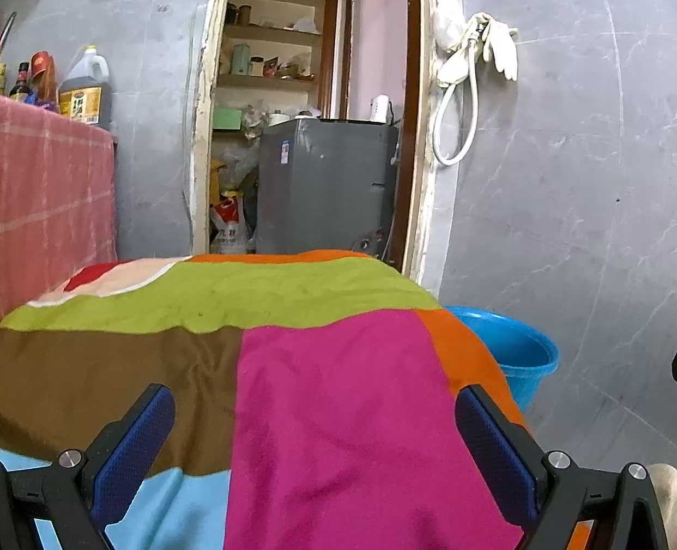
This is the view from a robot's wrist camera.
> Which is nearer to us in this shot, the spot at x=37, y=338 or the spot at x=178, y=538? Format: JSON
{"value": "spot at x=178, y=538"}
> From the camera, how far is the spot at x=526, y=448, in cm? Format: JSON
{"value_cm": 7.0}
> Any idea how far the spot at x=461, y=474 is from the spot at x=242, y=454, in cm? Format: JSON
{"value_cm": 12.6}
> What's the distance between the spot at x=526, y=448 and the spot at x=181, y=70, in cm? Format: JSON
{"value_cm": 95.6}
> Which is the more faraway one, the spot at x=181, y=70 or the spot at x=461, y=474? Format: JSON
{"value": "spot at x=181, y=70"}
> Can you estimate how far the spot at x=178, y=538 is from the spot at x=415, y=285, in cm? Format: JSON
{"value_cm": 37.8}
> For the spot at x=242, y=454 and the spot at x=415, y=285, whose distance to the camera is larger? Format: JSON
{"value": "spot at x=415, y=285"}
